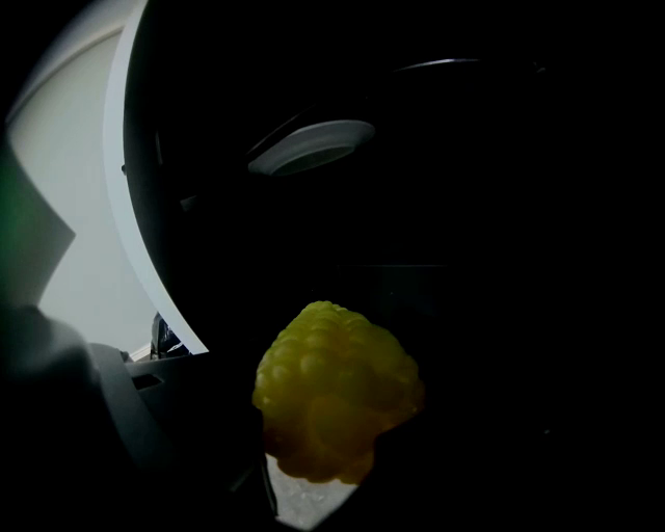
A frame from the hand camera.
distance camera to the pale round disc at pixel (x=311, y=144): 14.3 cm
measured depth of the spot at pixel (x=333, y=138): 14.2 cm
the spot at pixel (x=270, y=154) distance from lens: 15.3 cm
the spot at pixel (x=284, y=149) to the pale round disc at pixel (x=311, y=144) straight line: 3.1 cm
